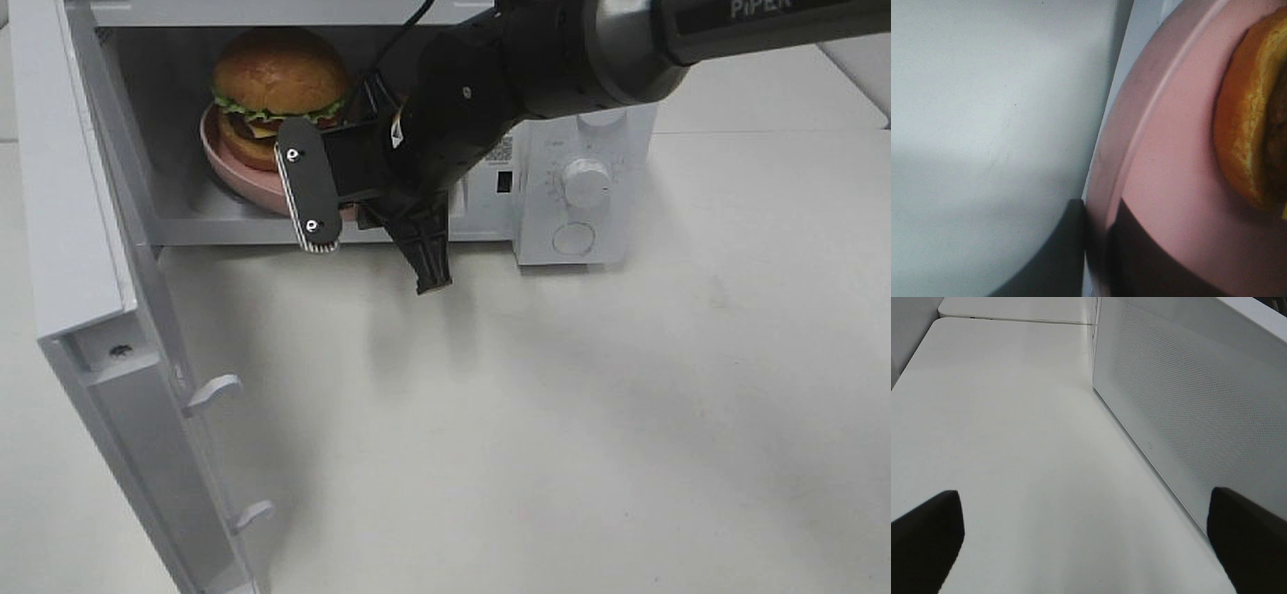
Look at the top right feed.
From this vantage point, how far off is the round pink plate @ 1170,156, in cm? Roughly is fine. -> 14cm
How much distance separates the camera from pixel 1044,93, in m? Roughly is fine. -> 0.20m
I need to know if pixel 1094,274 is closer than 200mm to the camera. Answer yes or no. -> yes
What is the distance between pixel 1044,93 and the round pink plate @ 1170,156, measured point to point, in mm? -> 96mm
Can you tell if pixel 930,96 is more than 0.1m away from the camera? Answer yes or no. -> yes
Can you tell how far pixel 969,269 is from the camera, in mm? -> 188mm
